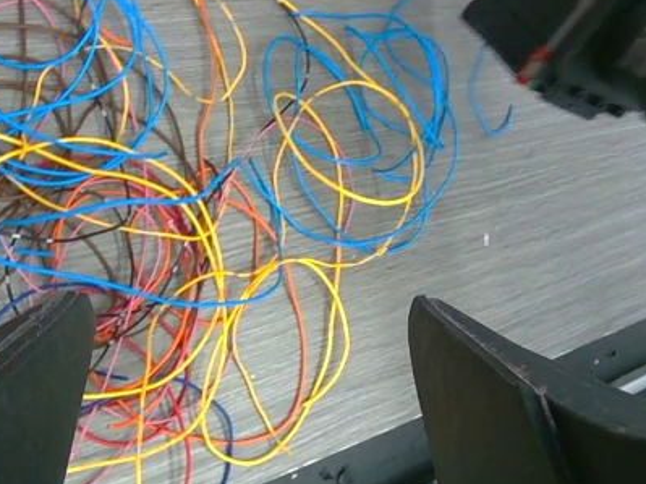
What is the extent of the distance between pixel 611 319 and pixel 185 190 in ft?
1.177

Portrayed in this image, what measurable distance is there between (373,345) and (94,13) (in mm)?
237

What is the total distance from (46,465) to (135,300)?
181 millimetres

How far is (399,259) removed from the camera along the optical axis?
1.306 ft

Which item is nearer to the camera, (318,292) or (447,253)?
(318,292)

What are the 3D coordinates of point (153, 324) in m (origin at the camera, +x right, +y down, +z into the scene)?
(-0.083, 0.040, 0.303)

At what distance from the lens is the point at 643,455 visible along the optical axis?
2.50 inches

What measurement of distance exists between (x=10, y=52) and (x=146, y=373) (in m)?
0.162

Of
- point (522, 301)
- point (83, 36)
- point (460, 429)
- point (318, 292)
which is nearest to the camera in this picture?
point (460, 429)

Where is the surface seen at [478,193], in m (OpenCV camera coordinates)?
(0.103, -0.033, 0.438)

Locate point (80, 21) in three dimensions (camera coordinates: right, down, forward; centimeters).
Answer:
(-11.7, -10.6, 29.4)

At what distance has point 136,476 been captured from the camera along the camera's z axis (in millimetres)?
297

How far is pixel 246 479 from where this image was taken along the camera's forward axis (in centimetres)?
33.4

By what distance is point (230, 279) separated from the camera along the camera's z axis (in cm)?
33.3

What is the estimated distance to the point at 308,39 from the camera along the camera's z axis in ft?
1.212

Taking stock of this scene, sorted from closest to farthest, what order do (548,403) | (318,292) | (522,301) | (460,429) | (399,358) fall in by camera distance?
(548,403)
(460,429)
(318,292)
(399,358)
(522,301)

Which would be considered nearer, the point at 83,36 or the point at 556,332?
the point at 83,36

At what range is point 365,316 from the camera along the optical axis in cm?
38.1

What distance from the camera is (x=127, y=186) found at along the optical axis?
29.3 cm

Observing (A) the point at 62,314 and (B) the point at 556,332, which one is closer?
(A) the point at 62,314

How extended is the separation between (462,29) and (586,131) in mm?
141

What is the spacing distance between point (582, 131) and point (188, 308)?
0.345 meters

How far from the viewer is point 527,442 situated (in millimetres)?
88
